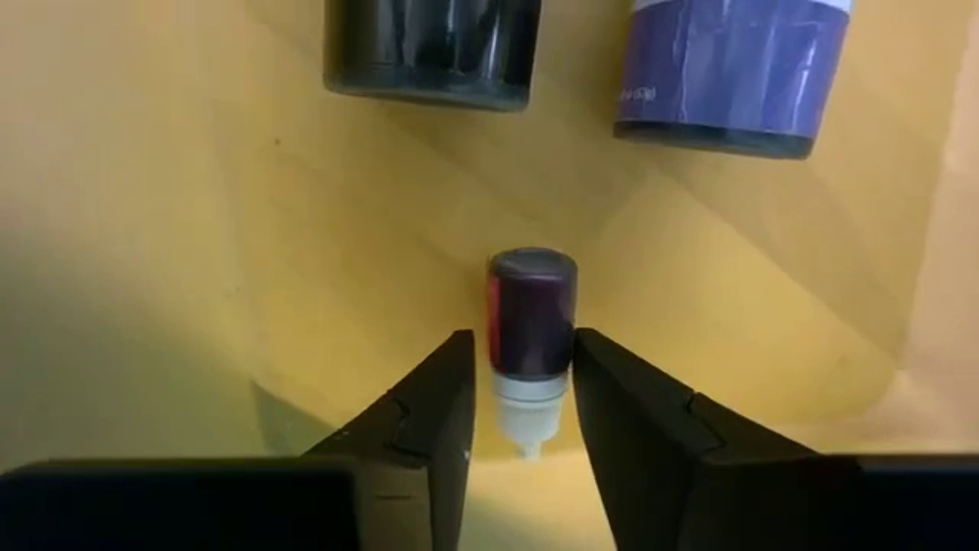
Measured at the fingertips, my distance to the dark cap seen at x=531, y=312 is 0.6 in.
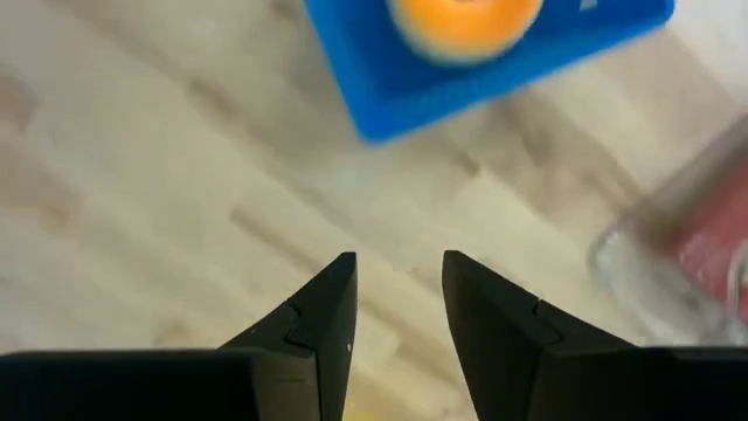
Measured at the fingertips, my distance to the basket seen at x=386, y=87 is 6.0 in.
